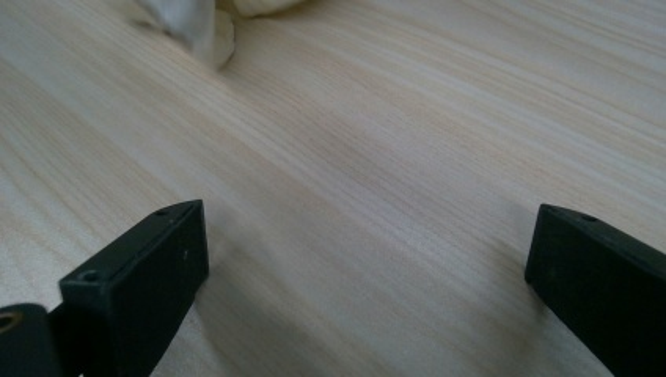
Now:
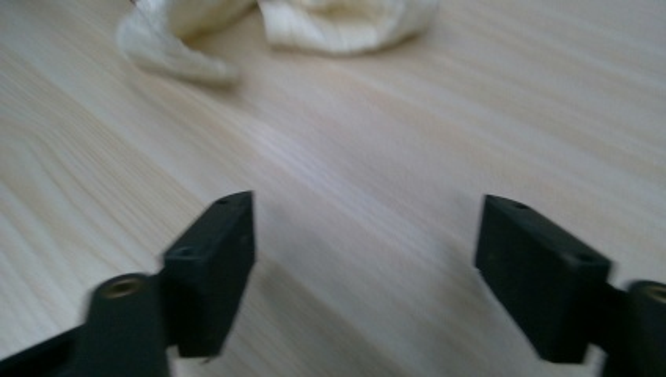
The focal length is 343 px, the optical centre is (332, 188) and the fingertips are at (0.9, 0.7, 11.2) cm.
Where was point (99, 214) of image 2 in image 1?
[49, 199]
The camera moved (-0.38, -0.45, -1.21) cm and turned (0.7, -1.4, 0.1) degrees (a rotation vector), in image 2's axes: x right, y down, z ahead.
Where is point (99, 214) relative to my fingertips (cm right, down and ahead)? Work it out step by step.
Match in image 1: (49, 199)
Lens distortion: small
Without the rotation = (49, 199) rotated by (-0.7, 1.4, -0.1) degrees = (63, 203)
Disparity in x = 63 - 99 = -36 px
Pixels from centre = 63 - 332 = -269 px
Depth = (focal length * move right - pixels from centre * move ahead) / disparity = (343 * (-0.38) - (-269) * (-1.21)) / (-36) = (-130.34 - 325.49) / (-36) = -455.83 / (-36) = 12.7 cm
Right of the camera = (x - centre x) * depth / focal length = (99 - 332) * 12.7 / 343 = -8.6 cm
Down from the camera = (y - centre y) * depth / focal length = (214 - 188) * 12.7 / 343 = 1.0 cm
Offset = (right, down, depth) - fingertips = (-8.6, 1.0, 12.7) - (0.9, 0.7, 11.2) = (-9.5, 0.3, 1.5) cm
Is that point where the fingertips would close? no
